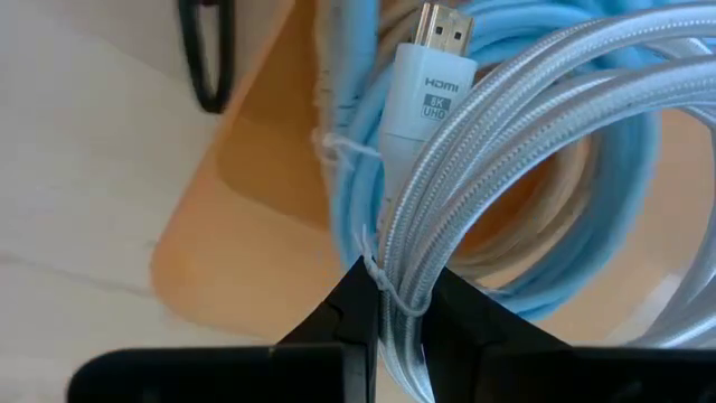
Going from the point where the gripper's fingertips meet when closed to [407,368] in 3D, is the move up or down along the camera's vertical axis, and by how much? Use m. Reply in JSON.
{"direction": "down", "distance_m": 0.024}

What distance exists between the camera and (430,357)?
0.285 ft

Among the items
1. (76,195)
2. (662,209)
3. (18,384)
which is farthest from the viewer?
(662,209)

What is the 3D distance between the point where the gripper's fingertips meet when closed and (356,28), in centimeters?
8.0

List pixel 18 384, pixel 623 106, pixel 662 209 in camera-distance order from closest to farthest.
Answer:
pixel 623 106 < pixel 18 384 < pixel 662 209

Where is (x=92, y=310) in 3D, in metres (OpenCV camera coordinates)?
(-0.120, 0.047, 0.161)

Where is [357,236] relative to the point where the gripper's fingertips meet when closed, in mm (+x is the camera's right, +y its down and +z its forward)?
(-11, -8, 16)

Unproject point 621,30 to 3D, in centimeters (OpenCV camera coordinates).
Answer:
(6.0, -4.0, 8.3)

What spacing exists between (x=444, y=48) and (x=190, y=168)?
10.7 cm

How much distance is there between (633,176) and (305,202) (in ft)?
0.445

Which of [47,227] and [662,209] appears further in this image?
[662,209]

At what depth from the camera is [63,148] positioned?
5.06 inches

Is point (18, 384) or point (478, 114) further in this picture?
point (18, 384)

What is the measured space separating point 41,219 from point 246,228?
0.076m

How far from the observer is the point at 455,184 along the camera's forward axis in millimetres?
85

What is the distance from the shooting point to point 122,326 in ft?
0.553

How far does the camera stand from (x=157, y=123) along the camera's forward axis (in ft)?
0.441

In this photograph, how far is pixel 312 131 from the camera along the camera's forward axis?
0.154m

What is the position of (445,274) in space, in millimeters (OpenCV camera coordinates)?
(21, 17, 90)

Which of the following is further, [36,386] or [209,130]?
[36,386]

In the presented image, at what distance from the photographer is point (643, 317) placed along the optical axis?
0.259m

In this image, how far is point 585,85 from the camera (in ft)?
0.270

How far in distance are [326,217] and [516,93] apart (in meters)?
0.111

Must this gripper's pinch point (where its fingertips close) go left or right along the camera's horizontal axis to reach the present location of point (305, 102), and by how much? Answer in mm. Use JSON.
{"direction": "left", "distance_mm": 33}

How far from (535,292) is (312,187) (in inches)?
4.15

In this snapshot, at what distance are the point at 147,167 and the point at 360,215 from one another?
3.40 inches

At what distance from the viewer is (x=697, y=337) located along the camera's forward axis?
0.132m
